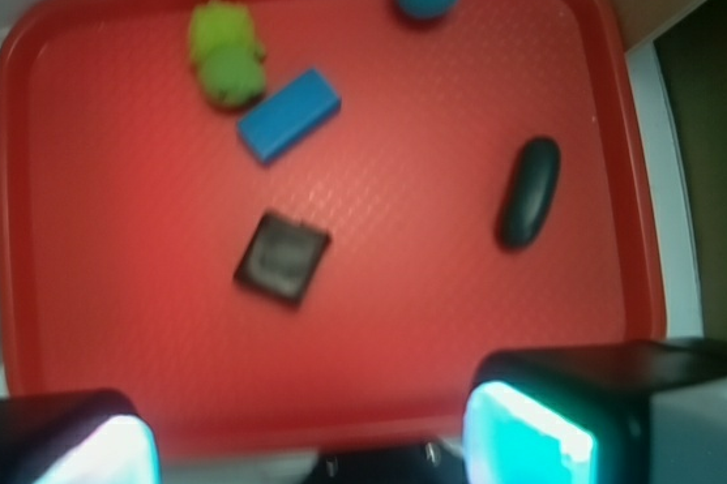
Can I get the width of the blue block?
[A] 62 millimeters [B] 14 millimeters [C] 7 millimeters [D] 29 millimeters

D

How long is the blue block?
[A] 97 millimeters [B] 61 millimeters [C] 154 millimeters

B

